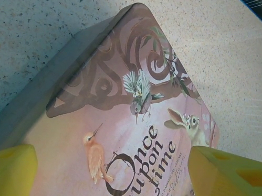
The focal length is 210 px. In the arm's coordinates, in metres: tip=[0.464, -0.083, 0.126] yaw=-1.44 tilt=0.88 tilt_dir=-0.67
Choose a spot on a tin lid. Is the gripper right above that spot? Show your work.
Tin lid: at (114, 112)
Going straight down, the gripper lands at: (80, 145)
Gap right in the image ≈ 0.026 m
Gap up in the image ≈ 0.018 m
Image right, in the arm's axes = (cos(yaw), sin(yaw)) = (cos(-1.44), sin(-1.44)) = (0.130, -0.991)
Image up, in the arm's axes = (-sin(yaw), cos(yaw)) = (0.991, 0.130)
Move = gap right * image right + gap up * image up = 0.026 * (0.130, -0.991) + 0.018 * (0.991, 0.130) = (0.021, -0.023) m
New position = tip + move = (0.464, -0.083) + (0.021, -0.023) = (0.485, -0.106) m
Length of the move = sqrt(0.021^2 + (-0.023)^2) = 0.031 m
Lined up (within 0.02 m)? 0.031 >= 0.02, so no
